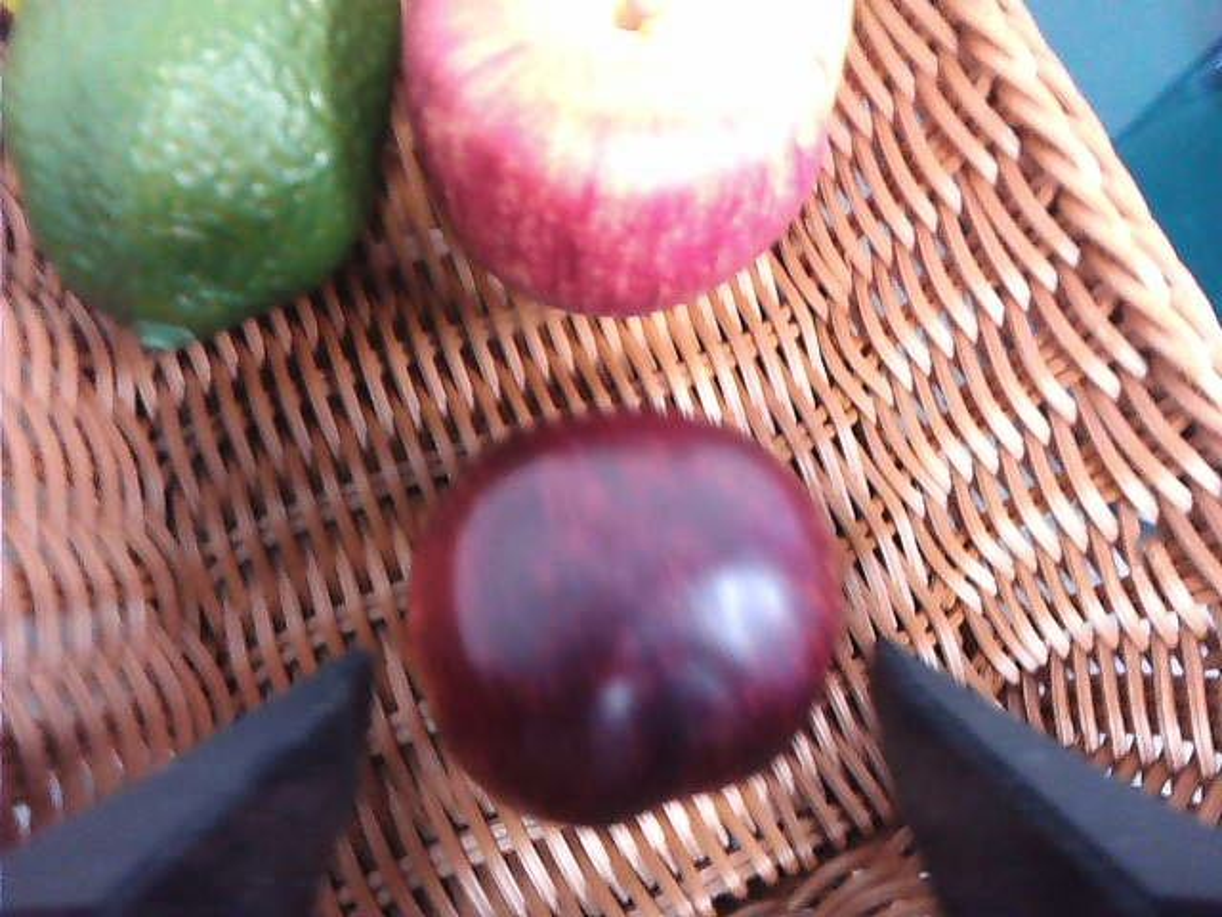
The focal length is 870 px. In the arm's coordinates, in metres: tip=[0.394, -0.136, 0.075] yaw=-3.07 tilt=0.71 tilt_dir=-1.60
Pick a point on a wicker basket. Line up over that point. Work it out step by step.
Wicker basket: pixel (993, 383)
Going straight down, the gripper lands at: (632, 667)
Gap right in the picture ≈ 0.067 m
Gap up in the picture ≈ 0.051 m
Picture right, in the arm's axes = (cos(yaw), sin(yaw)) = (cos(-3.07), sin(-3.07)) = (-0.997, -0.072)
Picture up, in the arm's axes = (-sin(yaw), cos(yaw)) = (0.072, -0.997)
Move = gap right · picture right + gap up · picture up = 0.067 · (-0.997, -0.072) + 0.051 · (0.072, -0.997) = (-0.063, -0.056) m
Goal = tip + move = (0.394, -0.136) + (-0.063, -0.056) = (0.331, -0.192) m
Length of the move = √((-0.063)² + (-0.056)²) = 0.084 m
Lined up already (within 0.02 m)? 0.084 ≥ 0.02, so no
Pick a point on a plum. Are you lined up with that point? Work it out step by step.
Plum: pixel (621, 612)
Going straight down, the gripper lands at: (632, 667)
Gap right in the picture ≈ -0.003 m
Gap up in the picture ≈ 0.004 m
Picture right, in the arm's axes = (cos(yaw), sin(yaw)) = (cos(-3.07), sin(-3.07)) = (-0.997, -0.072)
Picture up, in the arm's axes = (-sin(yaw), cos(yaw)) = (0.072, -0.997)
Move = gap right · picture right + gap up · picture up = -0.003 · (-0.997, -0.072) + 0.004 · (0.072, -0.997) = (0.003, -0.004) m
Goal = tip + move = (0.394, -0.136) + (0.003, -0.004) = (0.397, -0.140) m
Length of the move = √(0.003² + (-0.004)²) = 0.005 m
Lined up (within 0.02 m)? 0.005 < 0.02, so yes
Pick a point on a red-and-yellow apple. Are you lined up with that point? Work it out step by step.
Red-and-yellow apple: pixel (611, 155)
Going straight down, the gripper lands at: (632, 667)
Gap right in the picture ≈ -0.004 m
Gap up in the picture ≈ 0.065 m
Picture right, in the arm's axes = (cos(yaw), sin(yaw)) = (cos(-3.07), sin(-3.07)) = (-0.997, -0.072)
Picture up, in the arm's axes = (-sin(yaw), cos(yaw)) = (0.072, -0.997)
Move = gap right · picture right + gap up · picture up = -0.004 · (-0.997, -0.072) + 0.065 · (0.072, -0.997) = (0.009, -0.065) m
Goal = tip + move = (0.394, -0.136) + (0.009, -0.065) = (0.403, -0.201) m
Length of the move = √(0.009² + (-0.065)²) = 0.066 m
Lined up (within 0.02 m)? 0.066 ≥ 0.02, so no
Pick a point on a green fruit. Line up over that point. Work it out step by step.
Green fruit: pixel (193, 155)
Going straight down, the gripper lands at: (632, 667)
Gap right in the picture ≈ -0.064 m
Gap up in the picture ≈ 0.072 m
Picture right, in the arm's axes = (cos(yaw), sin(yaw)) = (cos(-3.07), sin(-3.07)) = (-0.997, -0.072)
Picture up, in the arm's axes = (-sin(yaw), cos(yaw)) = (0.072, -0.997)
Move = gap right · picture right + gap up · picture up = -0.064 · (-0.997, -0.072) + 0.072 · (0.072, -0.997) = (0.069, -0.067) m
Goal = tip + move = (0.394, -0.136) + (0.069, -0.067) = (0.463, -0.203) m
Length of the move = √(0.069² + (-0.067)²) = 0.096 m
Lined up already (within 0.02 m)? 0.096 ≥ 0.02, so no
